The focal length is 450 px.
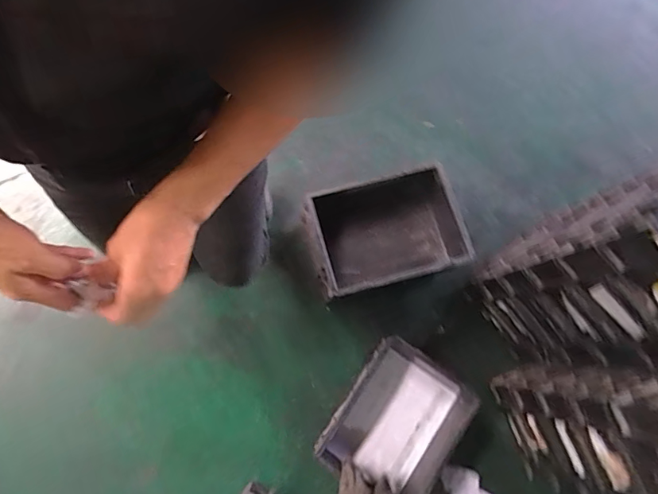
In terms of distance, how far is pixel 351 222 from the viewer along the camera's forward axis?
3.839 ft

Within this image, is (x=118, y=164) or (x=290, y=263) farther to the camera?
(x=290, y=263)

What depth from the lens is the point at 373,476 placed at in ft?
3.79

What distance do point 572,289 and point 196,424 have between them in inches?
35.69

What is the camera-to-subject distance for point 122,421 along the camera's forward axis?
1118mm

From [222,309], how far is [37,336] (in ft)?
1.63

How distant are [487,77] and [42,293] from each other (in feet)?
5.25

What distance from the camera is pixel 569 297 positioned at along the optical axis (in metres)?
0.90

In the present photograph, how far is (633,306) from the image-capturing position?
771 millimetres

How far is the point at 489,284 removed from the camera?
1.16 meters

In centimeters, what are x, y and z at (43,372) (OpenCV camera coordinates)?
(-75.4, 33.1, 113.5)

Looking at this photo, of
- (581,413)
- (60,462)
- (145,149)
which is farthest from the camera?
(60,462)

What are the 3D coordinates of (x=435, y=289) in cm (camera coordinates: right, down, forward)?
(28.4, 11.6, 129.0)

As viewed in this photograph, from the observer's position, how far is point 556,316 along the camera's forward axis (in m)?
0.97

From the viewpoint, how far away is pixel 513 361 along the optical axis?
1.30 m

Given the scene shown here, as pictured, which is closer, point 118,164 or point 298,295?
point 118,164

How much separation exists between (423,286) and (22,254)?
1084mm

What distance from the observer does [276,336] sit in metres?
1.22

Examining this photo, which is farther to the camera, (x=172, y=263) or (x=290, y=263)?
(x=290, y=263)

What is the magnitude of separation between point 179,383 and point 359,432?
0.48 meters

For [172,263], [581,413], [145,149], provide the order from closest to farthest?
1. [172,263]
2. [145,149]
3. [581,413]

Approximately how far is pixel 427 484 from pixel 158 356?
0.74 metres

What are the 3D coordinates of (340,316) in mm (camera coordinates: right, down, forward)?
(26, 184, 1232)
